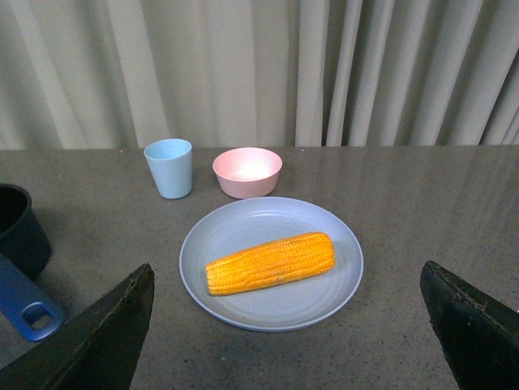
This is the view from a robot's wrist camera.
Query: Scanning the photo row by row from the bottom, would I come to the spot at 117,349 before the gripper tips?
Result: yes
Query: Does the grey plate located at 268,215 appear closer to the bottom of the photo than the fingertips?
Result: no
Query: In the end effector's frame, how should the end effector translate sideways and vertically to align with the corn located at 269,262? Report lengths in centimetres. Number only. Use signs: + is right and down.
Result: 0.2, 17.3
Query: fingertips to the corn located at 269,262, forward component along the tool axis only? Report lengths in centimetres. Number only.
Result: 20.3
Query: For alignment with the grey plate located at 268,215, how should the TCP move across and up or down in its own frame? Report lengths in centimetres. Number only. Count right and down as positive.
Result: 0.3, 19.8
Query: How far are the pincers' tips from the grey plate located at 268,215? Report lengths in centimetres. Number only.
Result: 39.0
